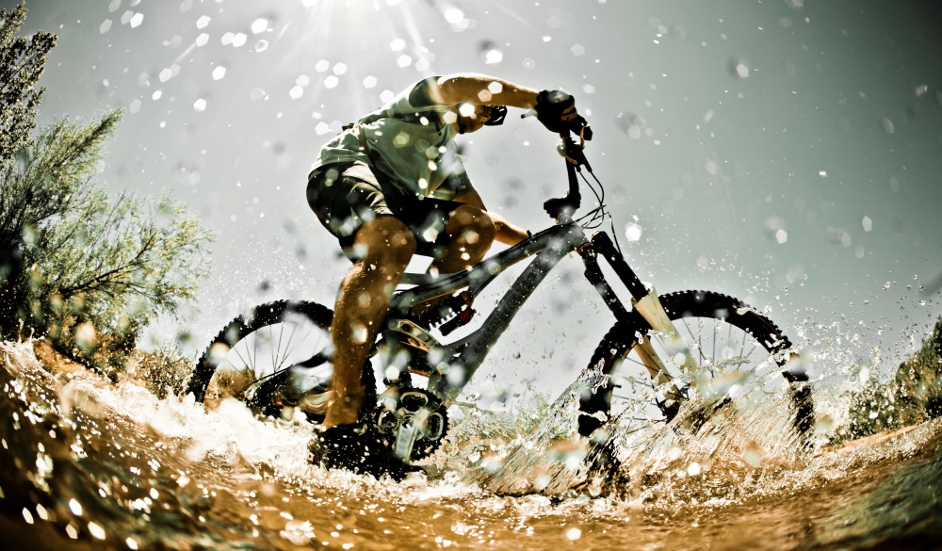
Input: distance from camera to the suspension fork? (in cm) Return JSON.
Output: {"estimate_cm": 142}
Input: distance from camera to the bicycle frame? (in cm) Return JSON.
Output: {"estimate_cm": 143}
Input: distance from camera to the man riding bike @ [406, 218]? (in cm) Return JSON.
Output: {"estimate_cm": 147}
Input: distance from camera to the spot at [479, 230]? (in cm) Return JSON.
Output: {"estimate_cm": 152}
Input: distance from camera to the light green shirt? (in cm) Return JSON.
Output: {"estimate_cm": 147}
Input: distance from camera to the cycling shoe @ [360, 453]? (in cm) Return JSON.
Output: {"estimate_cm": 126}
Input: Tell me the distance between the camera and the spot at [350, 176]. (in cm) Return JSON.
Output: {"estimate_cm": 135}
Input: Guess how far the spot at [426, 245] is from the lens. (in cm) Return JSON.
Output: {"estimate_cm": 150}
